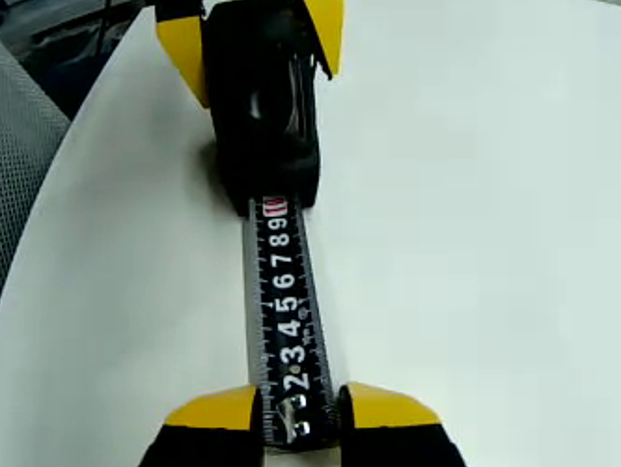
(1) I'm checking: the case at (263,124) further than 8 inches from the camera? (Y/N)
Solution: N
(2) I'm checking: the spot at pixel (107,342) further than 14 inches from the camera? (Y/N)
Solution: N
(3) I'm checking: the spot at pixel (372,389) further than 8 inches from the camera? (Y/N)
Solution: N
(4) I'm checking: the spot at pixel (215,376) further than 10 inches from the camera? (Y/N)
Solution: N
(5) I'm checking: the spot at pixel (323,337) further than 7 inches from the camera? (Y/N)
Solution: N
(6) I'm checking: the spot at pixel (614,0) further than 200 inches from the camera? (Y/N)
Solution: N
